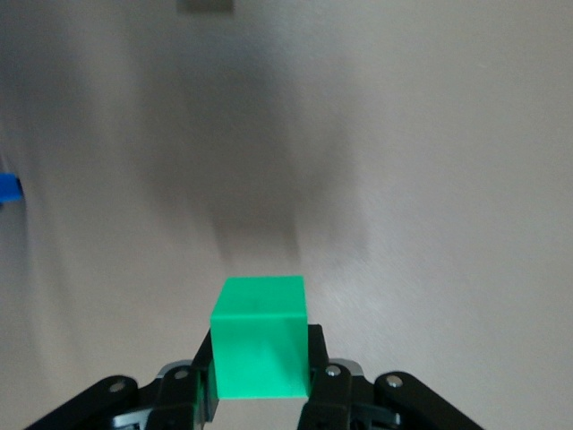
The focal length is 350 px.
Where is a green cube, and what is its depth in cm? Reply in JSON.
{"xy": [260, 346], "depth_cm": 12.4}
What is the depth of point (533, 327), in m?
0.218
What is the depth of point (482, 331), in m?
0.220
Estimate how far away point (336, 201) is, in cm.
21.5
